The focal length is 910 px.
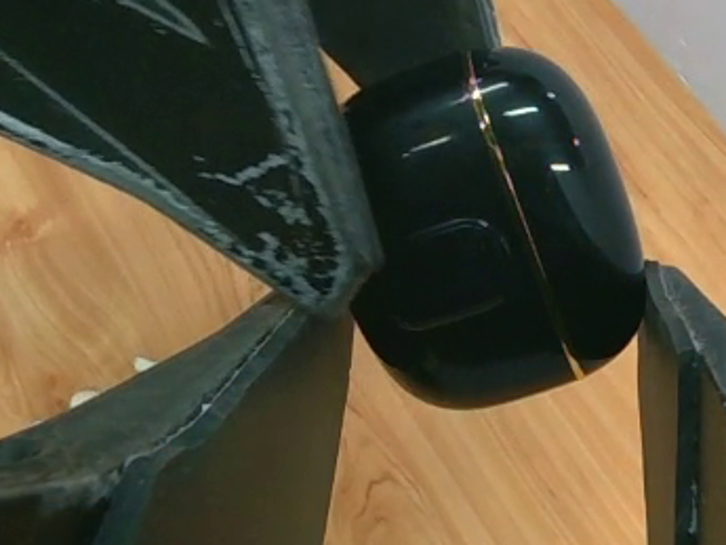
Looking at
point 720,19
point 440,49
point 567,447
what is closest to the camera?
point 440,49

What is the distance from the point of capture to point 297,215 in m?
0.112

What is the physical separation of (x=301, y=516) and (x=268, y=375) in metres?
0.024

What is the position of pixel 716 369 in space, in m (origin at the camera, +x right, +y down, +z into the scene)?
(0.037, 0.010, 0.091)

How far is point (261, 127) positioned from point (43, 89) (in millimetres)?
30

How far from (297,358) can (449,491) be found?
0.339m

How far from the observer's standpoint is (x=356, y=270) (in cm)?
11.5

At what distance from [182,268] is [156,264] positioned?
0.012 metres

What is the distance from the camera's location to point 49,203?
46.5cm

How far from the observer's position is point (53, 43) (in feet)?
0.374

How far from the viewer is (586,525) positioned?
440 mm

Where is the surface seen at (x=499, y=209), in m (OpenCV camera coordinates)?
(0.019, -0.009, 0.124)

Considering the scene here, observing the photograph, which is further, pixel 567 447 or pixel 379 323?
pixel 567 447

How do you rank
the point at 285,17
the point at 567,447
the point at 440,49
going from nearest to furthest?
the point at 285,17, the point at 440,49, the point at 567,447

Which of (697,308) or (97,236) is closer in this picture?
(697,308)

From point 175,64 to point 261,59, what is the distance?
12 millimetres

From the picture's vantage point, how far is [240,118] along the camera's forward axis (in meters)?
0.108

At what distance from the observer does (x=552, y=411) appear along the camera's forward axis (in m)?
0.465

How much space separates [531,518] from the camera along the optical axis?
43.7cm

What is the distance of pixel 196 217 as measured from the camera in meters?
0.119

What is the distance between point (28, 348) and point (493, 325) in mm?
343

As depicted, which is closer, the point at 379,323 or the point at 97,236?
the point at 379,323

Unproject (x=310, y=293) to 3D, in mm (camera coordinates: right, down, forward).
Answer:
(-6, 2, 118)
